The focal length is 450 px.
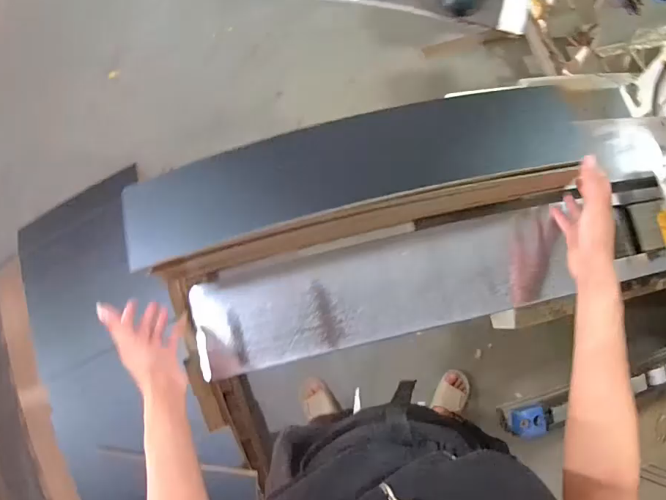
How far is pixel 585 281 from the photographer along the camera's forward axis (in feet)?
1.423

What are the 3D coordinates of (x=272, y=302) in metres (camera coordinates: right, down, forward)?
(-0.084, 0.070, 0.611)

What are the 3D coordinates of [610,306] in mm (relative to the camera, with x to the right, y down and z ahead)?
(293, 50, 410)

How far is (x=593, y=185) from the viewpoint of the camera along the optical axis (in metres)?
0.446

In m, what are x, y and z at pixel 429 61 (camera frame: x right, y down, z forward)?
(0.363, -0.766, 1.661)

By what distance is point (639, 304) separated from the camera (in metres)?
1.443

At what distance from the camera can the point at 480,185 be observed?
0.521 metres

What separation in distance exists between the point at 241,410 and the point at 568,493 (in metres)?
1.145

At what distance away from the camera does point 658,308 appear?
142.2 cm

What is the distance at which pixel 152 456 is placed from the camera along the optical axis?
420 millimetres

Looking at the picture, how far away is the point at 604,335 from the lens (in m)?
0.402

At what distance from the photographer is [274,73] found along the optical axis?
1769 mm

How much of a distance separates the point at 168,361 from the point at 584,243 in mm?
497

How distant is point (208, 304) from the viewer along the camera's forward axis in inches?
24.66

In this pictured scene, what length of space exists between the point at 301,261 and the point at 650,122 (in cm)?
59.2

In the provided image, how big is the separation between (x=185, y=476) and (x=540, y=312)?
0.765m
